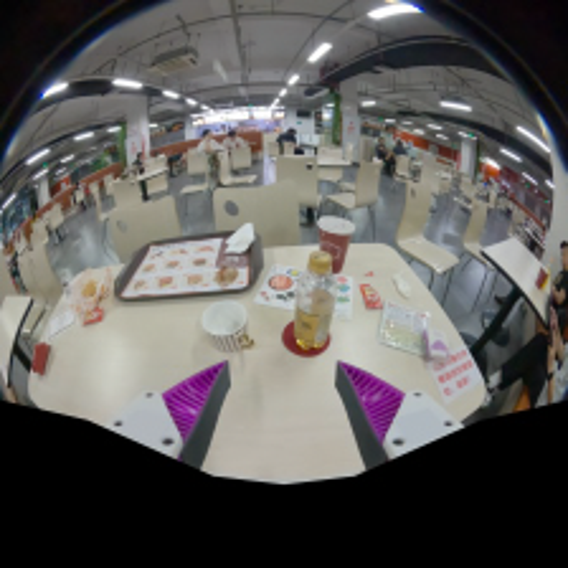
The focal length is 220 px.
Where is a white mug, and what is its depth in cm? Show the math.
Pixel: (226, 323)
Edge pixels: (207, 331), (247, 322)
Apparent size = sqrt((247 - 207)^2 + (331 - 322)^2) = 41 px
Physical size ≈ 6.8 cm
Depth = focal length * physical size / apparent size = 220 * 6.8 / 41 = 36.5 cm
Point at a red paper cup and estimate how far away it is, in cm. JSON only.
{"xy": [335, 234], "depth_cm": 46.6}
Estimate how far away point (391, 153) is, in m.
4.680
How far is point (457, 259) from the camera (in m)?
1.214
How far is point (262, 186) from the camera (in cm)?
79.3
